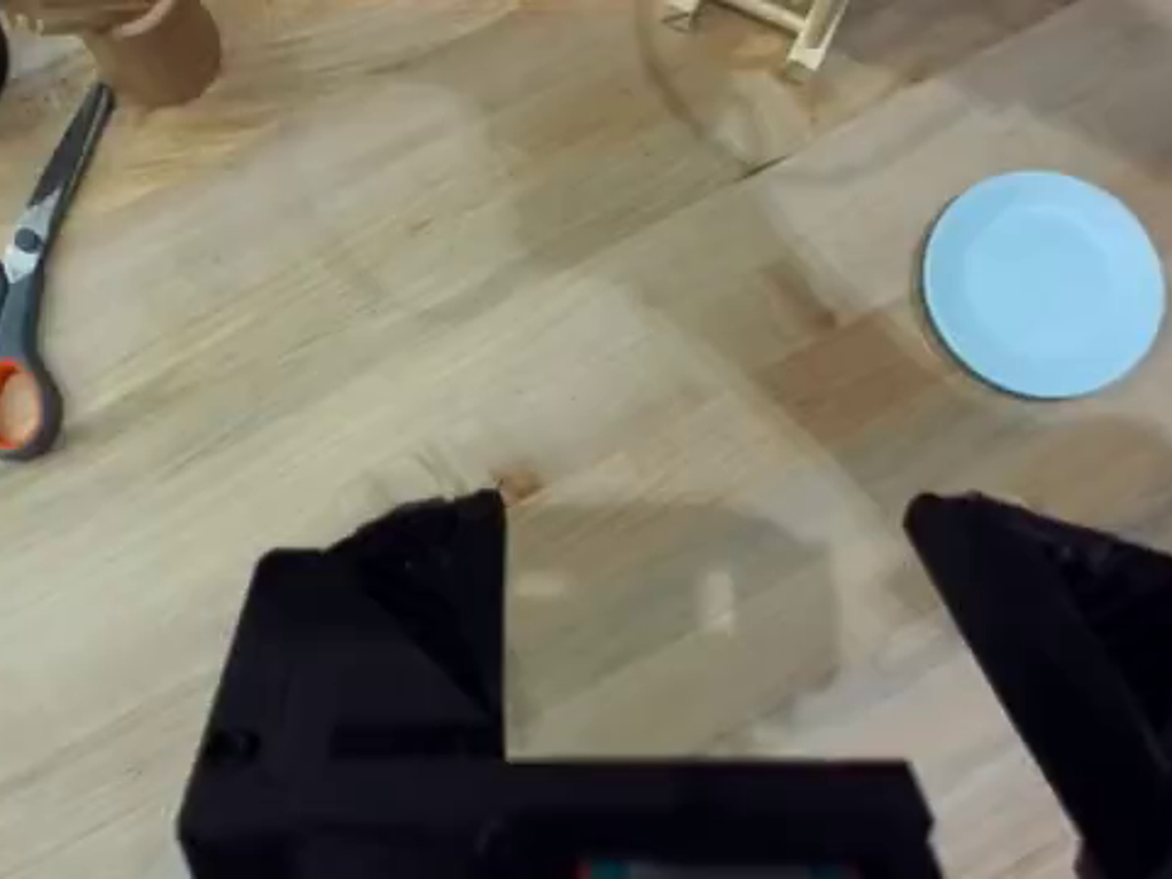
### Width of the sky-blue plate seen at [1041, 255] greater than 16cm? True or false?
False

